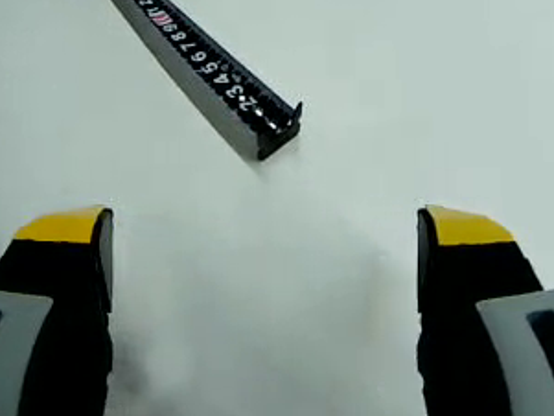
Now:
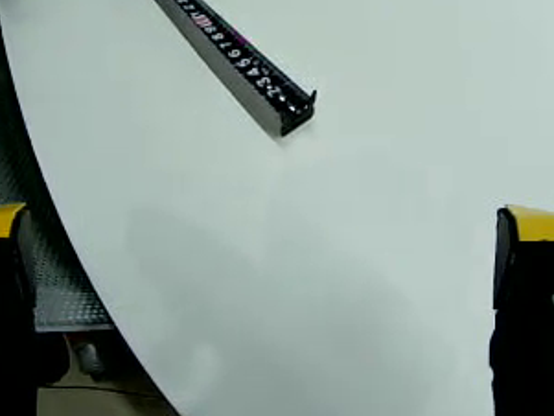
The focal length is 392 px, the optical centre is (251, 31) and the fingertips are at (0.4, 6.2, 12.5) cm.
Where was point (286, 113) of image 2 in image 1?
[265, 132]
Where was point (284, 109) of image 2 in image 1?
[262, 127]
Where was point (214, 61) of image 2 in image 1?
[174, 67]
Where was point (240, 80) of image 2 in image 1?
[205, 90]
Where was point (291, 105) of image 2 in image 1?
[271, 122]
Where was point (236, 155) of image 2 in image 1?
[207, 183]
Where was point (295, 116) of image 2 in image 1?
[276, 136]
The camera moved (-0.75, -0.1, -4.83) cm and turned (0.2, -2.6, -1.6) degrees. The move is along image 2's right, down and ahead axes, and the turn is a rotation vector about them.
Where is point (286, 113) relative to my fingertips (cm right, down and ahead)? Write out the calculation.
Match in image 1: (265, 132)
Lens distortion: small
Corrected for the turn = (265, 132) rotated by (-0.2, 2.6, 1.6) degrees = (280, 134)
Parallax in y = 134 - 113 = 21 px
Pixels from centre = 134 - 31 = 103 px
Depth = (focal length * move down - pixels from centre * move ahead) / parallax = (392 * (-0.1) - 103 * (-4.83)) / 21 = (-39.2 - (-497.49)) / 21 = 458.29 / 21 = 21.8 cm
Right of the camera = (x - centre x) * depth / focal length = (286 - 251) * 21.8 / 392 = 1.9 cm
Down from the camera = (y - centre y) * depth / focal length = (113 - 31) * 21.8 / 392 = 4.6 cm
From the fingertips = (right, down, depth) - fingertips = (1.9, 4.6, 21.8) - (0.4, 6.2, 12.5) = (1.5, -1.6, 9.3) cm
Between the fingers? no
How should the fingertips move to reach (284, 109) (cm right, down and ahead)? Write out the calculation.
Match in image 1: (262, 127)
Lens distortion: small
Corrected for the turn = (262, 127) rotated by (-0.2, 2.6, 1.6) degrees = (277, 129)
Parallax in y = 129 - 109 = 20 px
Pixels from centre = 129 - 31 = 98 px
Depth = (focal length * move down - pixels from centre * move ahead) / parallax = (392 * (-0.1) - 98 * (-4.83)) / 20 = (-39.2 - (-473.34)) / 20 = 434.14 / 20 = 21.7 cm
Right of the camera = (x - centre x) * depth / focal length = (284 - 251) * 21.7 / 392 = 1.8 cm
Down from the camera = (y - centre y) * depth / focal length = (109 - 31) * 21.7 / 392 = 4.3 cm
From the fingertips = (right, down, depth) - fingertips = (1.8, 4.3, 21.7) - (0.4, 6.2, 12.5) = (1.4, -1.9, 9.2) cm
Between the fingers? no
